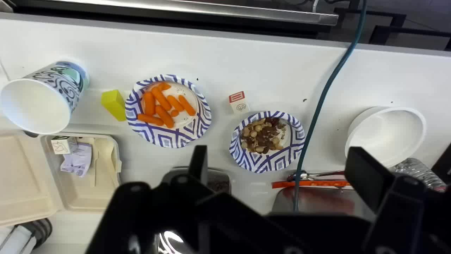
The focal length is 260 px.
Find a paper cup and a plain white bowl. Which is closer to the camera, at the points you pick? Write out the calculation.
Paper cup: at (45, 95), depth ≈ 36.1 cm
Plain white bowl: at (389, 136), depth ≈ 55.0 cm
Compare the depths: 36.1 < 55.0
Closer to the camera: paper cup
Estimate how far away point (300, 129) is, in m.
0.496
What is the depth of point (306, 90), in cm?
48.9
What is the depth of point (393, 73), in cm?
47.7
